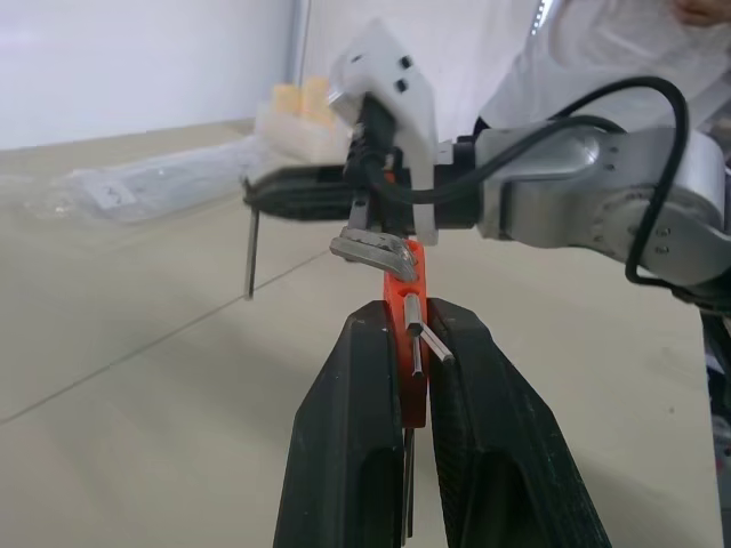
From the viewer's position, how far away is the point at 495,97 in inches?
33.96

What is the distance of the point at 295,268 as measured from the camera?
0.434 meters

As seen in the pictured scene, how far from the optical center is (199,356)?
0.317 meters

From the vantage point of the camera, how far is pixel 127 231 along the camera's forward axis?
43.2 cm

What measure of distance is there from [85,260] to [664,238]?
0.416 meters

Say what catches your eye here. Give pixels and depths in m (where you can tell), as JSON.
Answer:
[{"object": "loose key", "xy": [251, 251]}, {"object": "hex key holder", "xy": [399, 287], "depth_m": 0.090}]

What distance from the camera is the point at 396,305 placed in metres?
0.086

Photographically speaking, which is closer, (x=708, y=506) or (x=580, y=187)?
(x=580, y=187)

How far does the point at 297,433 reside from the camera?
65 mm

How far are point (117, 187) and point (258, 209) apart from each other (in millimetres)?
273

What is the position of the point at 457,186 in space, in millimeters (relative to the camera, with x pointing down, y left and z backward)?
(-43, -44, -214)

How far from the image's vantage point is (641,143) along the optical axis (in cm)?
20.2

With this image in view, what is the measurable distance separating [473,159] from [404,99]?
0.178 feet

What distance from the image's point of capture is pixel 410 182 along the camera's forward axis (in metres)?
0.213

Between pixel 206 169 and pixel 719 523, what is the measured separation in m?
0.566

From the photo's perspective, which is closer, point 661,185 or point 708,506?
point 661,185

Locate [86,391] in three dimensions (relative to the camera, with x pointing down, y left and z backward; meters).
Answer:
(0.072, 0.173, -0.275)

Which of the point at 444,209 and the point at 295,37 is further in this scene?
the point at 295,37
